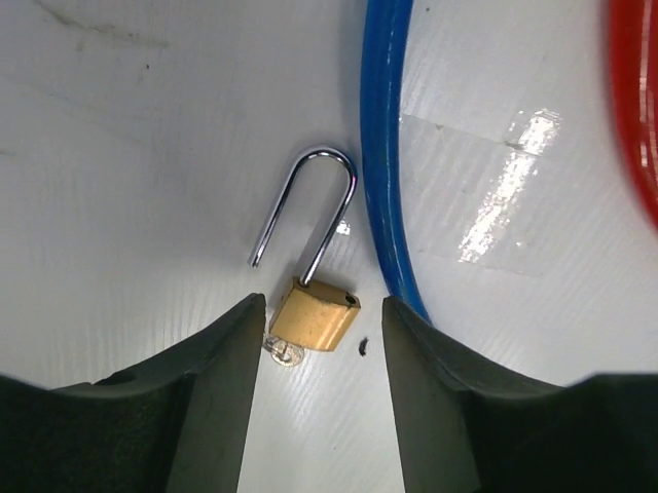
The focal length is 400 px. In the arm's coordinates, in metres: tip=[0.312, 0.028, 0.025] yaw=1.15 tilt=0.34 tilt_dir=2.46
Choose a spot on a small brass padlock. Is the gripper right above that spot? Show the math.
Small brass padlock: pixel (316, 313)
Going straight down, the gripper lands at: (320, 290)
Gap right in the image ≈ -0.002 m
Gap up in the image ≈ -0.010 m
Image right, in the arm's axes = (cos(yaw), sin(yaw)) = (cos(1.15), sin(1.15)) = (0.408, 0.913)
Image up, in the arm's axes = (-sin(yaw), cos(yaw)) = (-0.913, 0.408)
Move = gap right × image right + gap up × image up = -0.002 × (0.408, 0.913) + (-0.010) × (-0.913, 0.408) = (0.008, -0.006) m
Goal = tip + move = (0.312, 0.028) + (0.008, -0.006) = (0.320, 0.022) m
Length of the move = √(0.008² + (-0.006)²) = 0.010 m
Lined up (within 0.02 m)? 0.010 < 0.02, so yes
